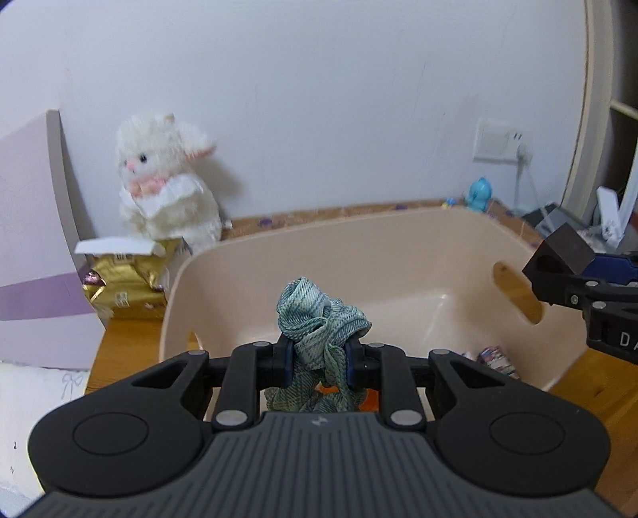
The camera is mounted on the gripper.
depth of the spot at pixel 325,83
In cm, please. 41.9 centimeters
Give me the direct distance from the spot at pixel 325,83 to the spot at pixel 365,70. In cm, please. 7.1 centimeters
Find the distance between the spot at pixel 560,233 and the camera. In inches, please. 5.6 inches
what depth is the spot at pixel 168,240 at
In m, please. 0.354 meters
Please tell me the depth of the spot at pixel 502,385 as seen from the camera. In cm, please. 6.8 centimeters
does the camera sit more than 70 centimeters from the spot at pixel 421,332 No
